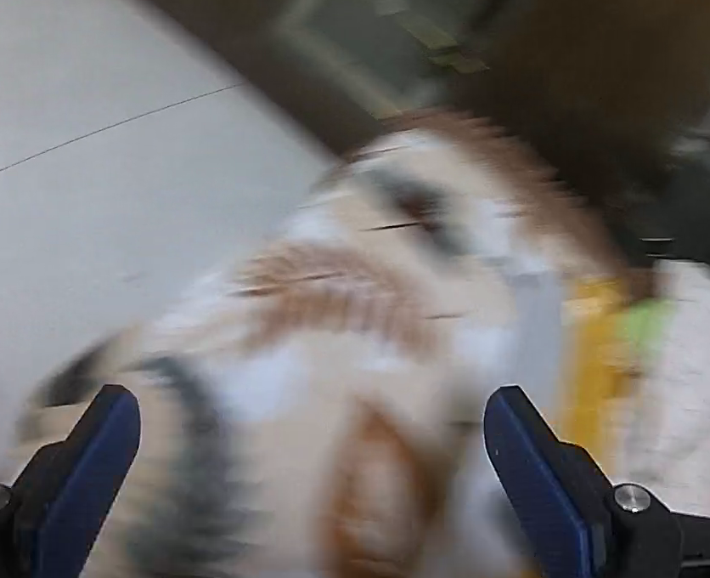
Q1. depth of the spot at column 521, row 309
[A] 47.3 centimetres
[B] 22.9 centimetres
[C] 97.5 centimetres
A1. A

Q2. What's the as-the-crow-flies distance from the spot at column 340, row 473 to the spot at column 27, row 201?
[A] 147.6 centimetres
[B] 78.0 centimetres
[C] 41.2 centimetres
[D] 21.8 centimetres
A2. B

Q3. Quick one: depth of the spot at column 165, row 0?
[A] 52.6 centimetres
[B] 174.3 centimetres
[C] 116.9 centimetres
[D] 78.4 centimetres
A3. C

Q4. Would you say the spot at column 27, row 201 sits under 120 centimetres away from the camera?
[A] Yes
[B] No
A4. A

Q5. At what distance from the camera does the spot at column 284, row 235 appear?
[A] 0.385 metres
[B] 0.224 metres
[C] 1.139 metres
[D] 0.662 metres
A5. A

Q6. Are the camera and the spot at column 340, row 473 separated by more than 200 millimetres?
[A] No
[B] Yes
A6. B

